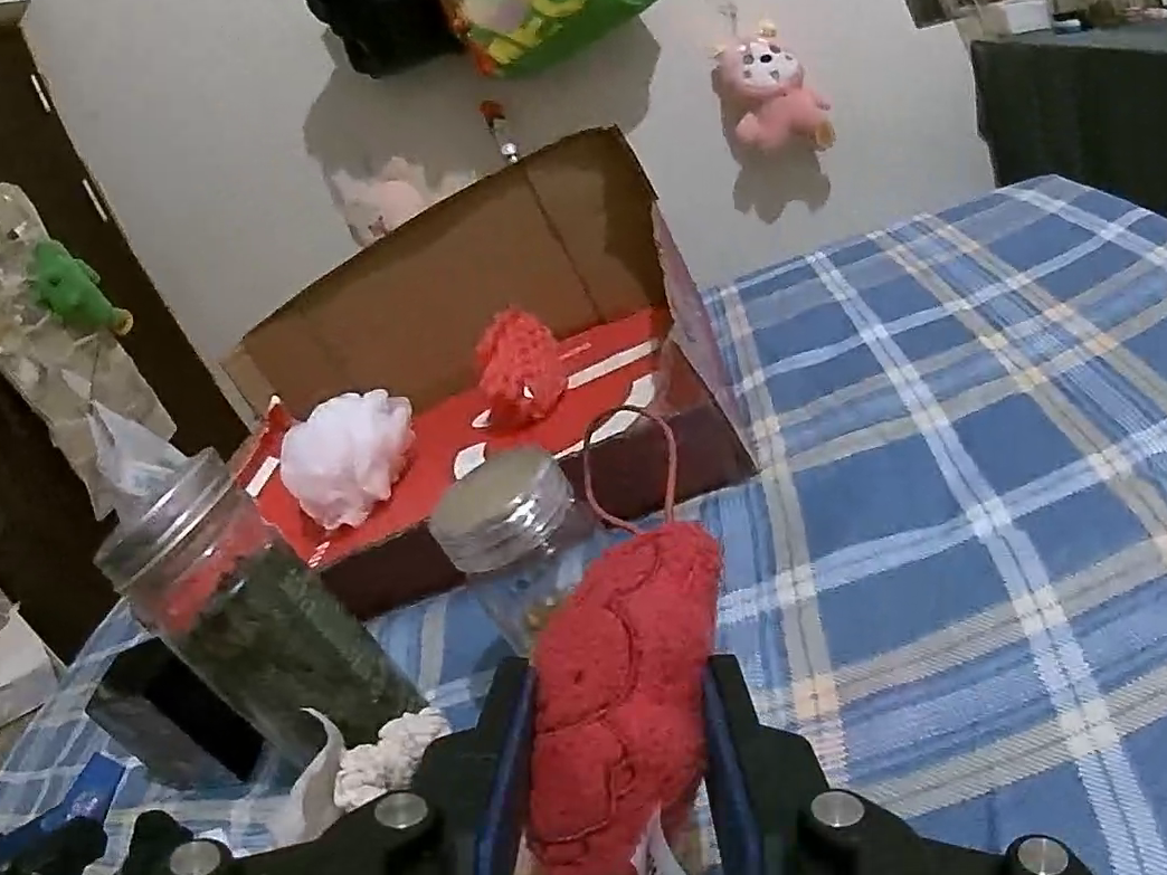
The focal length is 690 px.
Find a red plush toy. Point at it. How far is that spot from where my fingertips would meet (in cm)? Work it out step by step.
Where the fingertips would meet: at (618, 691), depth: about 12.9 cm
Red plush toy: at (521, 381), depth: about 40.9 cm
Forward = object depth - fingertip depth = 40.9 - 12.9 = 28.0 cm
Right of the fingertips: about -5.6 cm
Down from the fingertips: about -10.9 cm
Total distance = sqrt(forward^2 + right^2 + down^2) = sqrt(28.0^2 + (-5.6)^2 + (-10.9)^2) = 30.6 cm
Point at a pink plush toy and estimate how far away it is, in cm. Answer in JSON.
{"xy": [758, 74], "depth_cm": 100.6}
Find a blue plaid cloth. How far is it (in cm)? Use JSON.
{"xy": [1106, 542], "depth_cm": 16.0}
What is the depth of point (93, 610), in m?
1.019
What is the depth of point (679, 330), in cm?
24.6
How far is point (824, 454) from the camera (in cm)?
26.3
